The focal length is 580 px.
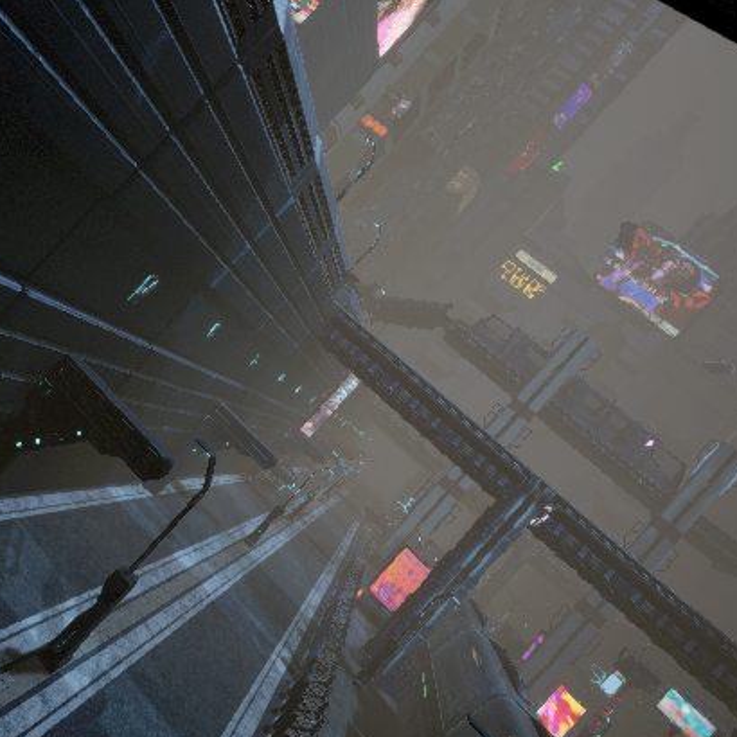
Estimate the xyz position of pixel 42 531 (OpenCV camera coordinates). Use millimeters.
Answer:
(-9286, 4625, 15399)

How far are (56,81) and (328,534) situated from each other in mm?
43462

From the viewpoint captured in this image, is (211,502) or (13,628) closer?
(13,628)

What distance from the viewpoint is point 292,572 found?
3122 centimetres

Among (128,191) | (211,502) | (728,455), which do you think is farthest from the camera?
(728,455)

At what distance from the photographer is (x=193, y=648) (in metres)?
17.1

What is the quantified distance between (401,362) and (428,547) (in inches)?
1332

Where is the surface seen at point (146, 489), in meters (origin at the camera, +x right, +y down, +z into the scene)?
(-9.68, 5.25, 24.05)

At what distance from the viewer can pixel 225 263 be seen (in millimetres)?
16379

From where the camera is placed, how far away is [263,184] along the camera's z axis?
14521mm

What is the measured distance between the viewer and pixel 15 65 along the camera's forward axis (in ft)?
22.7

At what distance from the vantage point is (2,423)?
12284mm

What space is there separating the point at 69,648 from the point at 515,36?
90442 millimetres

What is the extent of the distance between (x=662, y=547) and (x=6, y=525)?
49349 millimetres

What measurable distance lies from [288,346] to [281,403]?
32.4 ft

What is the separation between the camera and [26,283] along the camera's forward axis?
10394 mm

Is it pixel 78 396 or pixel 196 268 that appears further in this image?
pixel 196 268

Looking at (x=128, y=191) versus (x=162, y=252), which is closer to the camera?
(x=128, y=191)

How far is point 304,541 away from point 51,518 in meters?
24.4

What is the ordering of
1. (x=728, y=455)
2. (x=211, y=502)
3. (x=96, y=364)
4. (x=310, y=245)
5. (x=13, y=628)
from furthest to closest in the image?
(x=728, y=455), (x=211, y=502), (x=310, y=245), (x=96, y=364), (x=13, y=628)

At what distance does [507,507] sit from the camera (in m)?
28.3

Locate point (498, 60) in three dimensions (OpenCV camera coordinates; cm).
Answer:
(1693, -4136, 7833)

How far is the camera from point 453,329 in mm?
54677
